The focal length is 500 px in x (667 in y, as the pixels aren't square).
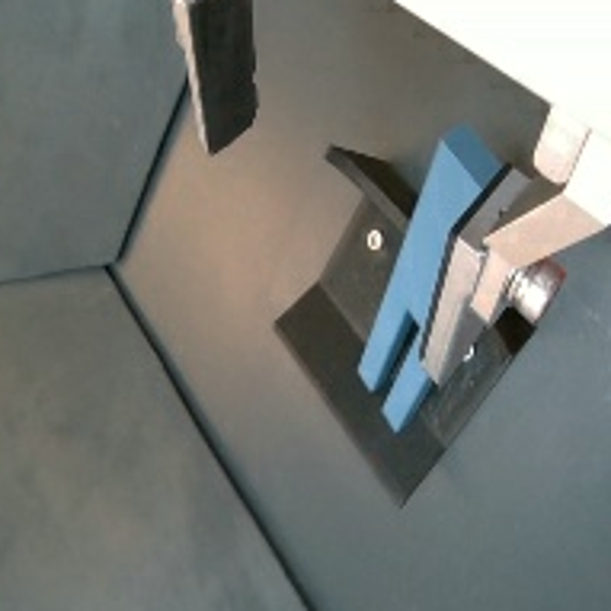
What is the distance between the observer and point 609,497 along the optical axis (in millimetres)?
270

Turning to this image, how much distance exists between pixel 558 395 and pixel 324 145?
18.9cm

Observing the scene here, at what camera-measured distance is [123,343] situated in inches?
17.62

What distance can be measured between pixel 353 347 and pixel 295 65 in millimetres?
155

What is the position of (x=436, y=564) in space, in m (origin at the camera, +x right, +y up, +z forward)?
(0.086, -0.128, 0.325)

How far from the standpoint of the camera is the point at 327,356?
0.328m

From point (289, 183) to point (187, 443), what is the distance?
18.3 centimetres

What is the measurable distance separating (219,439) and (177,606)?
10.1 cm

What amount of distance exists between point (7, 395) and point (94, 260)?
0.115 meters

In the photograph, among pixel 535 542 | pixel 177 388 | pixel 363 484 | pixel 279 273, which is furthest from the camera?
pixel 177 388

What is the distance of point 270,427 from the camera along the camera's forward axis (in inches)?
15.37

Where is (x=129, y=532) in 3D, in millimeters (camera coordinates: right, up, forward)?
(-139, -135, 390)

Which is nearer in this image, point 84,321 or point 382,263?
point 382,263

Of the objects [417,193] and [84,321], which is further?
[84,321]

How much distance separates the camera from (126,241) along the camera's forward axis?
465mm

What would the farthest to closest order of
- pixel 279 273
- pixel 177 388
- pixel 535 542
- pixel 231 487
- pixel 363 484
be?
1. pixel 177 388
2. pixel 231 487
3. pixel 279 273
4. pixel 363 484
5. pixel 535 542

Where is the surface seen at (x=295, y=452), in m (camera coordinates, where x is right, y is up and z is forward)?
(-0.007, -0.084, 0.379)

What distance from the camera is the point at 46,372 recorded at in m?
0.437

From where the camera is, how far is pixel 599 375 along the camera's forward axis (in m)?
0.269

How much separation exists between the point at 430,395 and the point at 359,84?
158 mm

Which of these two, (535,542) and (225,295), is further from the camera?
(225,295)

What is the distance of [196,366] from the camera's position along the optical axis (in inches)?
16.85

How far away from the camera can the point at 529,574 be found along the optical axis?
294mm
